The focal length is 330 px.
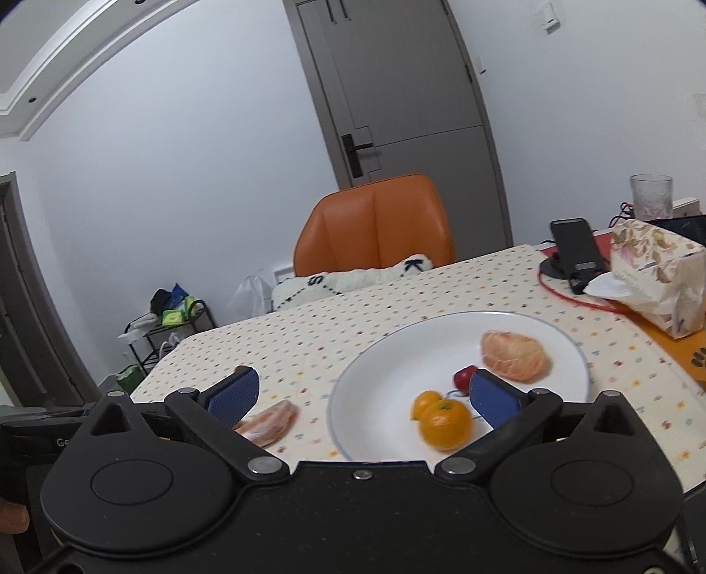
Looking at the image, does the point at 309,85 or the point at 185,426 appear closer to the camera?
the point at 185,426

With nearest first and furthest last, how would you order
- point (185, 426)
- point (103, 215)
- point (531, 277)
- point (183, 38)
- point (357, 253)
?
1. point (185, 426)
2. point (531, 277)
3. point (357, 253)
4. point (183, 38)
5. point (103, 215)

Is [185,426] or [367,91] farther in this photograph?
[367,91]

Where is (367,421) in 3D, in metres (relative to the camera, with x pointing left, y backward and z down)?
(-0.004, -0.254, 0.105)

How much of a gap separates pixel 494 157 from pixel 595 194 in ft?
2.728

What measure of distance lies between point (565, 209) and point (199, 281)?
1957 mm

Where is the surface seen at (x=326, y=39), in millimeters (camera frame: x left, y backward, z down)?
(194, -1348, -1326)

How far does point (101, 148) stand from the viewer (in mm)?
1498

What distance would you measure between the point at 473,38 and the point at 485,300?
157.2cm

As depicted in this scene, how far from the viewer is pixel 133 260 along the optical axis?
5.835ft

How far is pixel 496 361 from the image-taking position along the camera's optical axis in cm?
26.1

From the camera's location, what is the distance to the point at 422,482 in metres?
0.053

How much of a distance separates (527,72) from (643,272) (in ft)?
3.773

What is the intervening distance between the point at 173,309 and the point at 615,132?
2188mm

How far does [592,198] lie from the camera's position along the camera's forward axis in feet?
2.882

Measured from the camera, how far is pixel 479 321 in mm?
306

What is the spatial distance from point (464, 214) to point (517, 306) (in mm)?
1448

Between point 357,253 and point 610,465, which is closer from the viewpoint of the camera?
point 610,465

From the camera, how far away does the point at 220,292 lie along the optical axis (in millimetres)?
1862

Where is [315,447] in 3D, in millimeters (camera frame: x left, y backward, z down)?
(41, -259, 133)

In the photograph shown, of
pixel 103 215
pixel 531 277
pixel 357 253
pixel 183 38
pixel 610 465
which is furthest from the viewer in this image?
pixel 103 215

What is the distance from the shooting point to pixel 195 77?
4.598 ft

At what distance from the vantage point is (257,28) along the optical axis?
4.312ft
